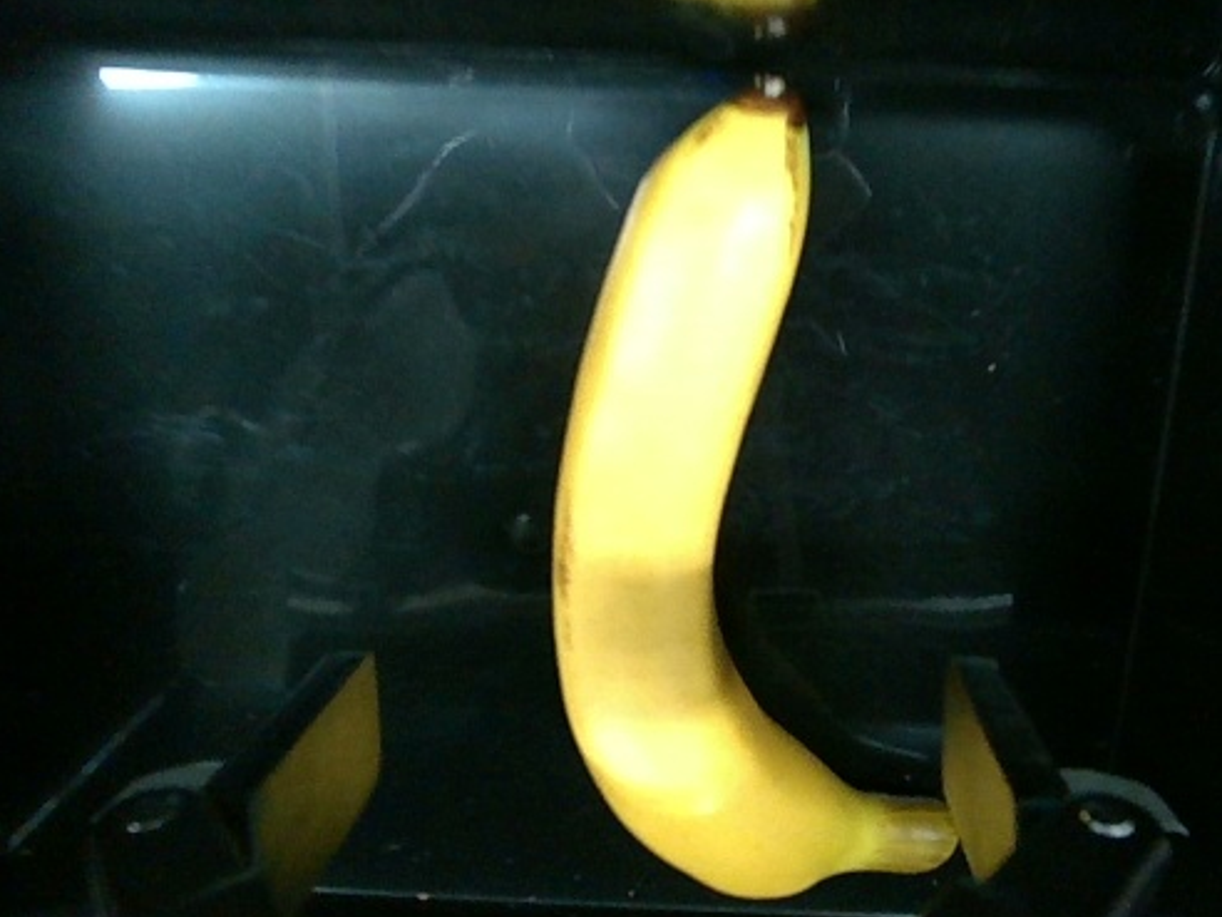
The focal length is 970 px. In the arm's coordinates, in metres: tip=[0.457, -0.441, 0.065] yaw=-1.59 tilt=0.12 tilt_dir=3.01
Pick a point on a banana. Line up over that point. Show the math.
Banana: at (716, 789)
Where the gripper would land: (671, 623)
Gap right in the picture ~ 0.008 m
Gap up in the picture ~ -0.041 m
Picture right, in the arm's axes = (cos(yaw), sin(yaw)) = (cos(-1.59), sin(-1.59)) = (-0.019, -1.000)
Picture up, in the arm's axes = (-sin(yaw), cos(yaw)) = (1.000, -0.019)
Move = gap right * picture right + gap up * picture up = 0.008 * (-0.019, -1.000) + (-0.041) * (1.000, -0.019) = (-0.041, -0.007) m
Goal = tip + move = (0.457, -0.441) + (-0.041, -0.007) = (0.416, -0.448) m
Length of the move = sqrt((-0.041)**2 + (-0.007)**2) = 0.042 m
Lined up before the move (within 0.02 m)? 0.042 >= 0.02, so no
